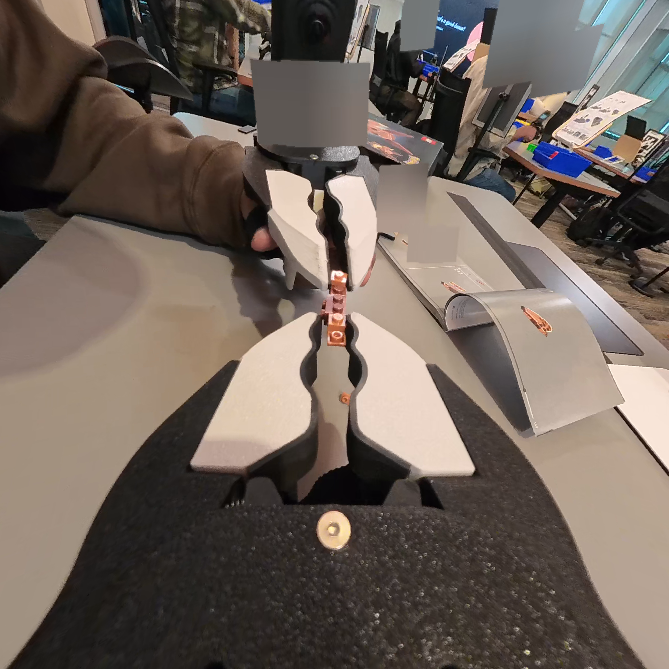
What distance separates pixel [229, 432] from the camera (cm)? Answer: About 7.1cm.
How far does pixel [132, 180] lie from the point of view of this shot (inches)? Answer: About 10.4in.
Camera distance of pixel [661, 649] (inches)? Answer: About 6.5in.
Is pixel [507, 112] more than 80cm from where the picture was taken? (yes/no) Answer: Yes.
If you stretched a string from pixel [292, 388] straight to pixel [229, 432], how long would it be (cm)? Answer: About 2.1cm.
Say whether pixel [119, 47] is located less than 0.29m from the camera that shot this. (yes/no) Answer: No.
